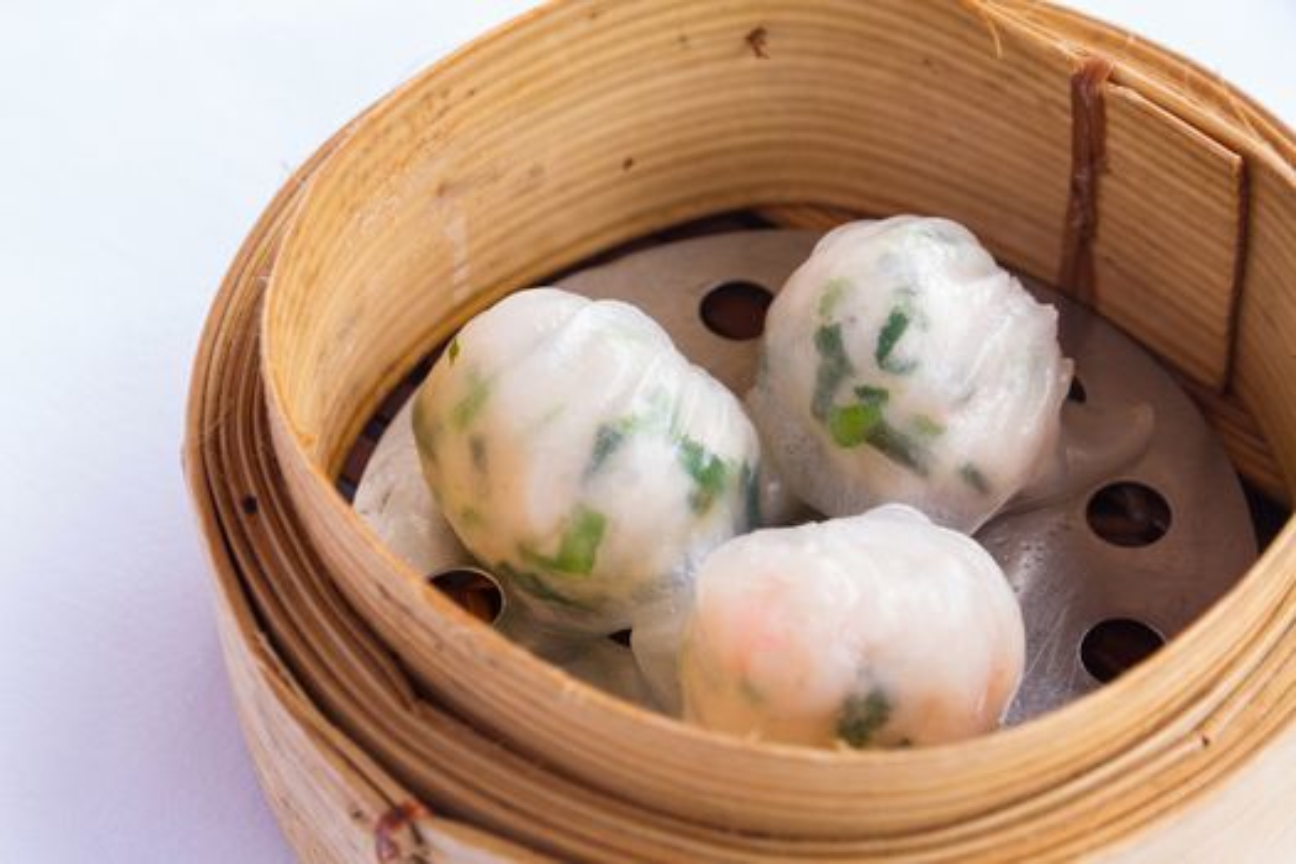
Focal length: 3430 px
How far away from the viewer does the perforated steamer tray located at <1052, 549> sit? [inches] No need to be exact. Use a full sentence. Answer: The perforated steamer tray located at <1052, 549> is at a depth of 19 inches.
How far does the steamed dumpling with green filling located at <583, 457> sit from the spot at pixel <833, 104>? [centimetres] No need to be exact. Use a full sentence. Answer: The direct distance between the spot at pixel <833, 104> and the steamed dumpling with green filling located at <583, 457> works out to 10 centimetres.
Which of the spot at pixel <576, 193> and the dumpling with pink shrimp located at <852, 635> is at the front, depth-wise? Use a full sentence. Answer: In the depth comparison of the spot at pixel <576, 193> and the dumpling with pink shrimp located at <852, 635>, the closer one is the dumpling with pink shrimp located at <852, 635>.
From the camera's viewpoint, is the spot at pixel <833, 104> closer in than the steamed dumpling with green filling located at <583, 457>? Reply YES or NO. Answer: NO
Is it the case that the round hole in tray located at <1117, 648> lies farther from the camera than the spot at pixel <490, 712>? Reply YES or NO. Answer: YES
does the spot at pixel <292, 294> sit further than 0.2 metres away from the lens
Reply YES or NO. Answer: YES
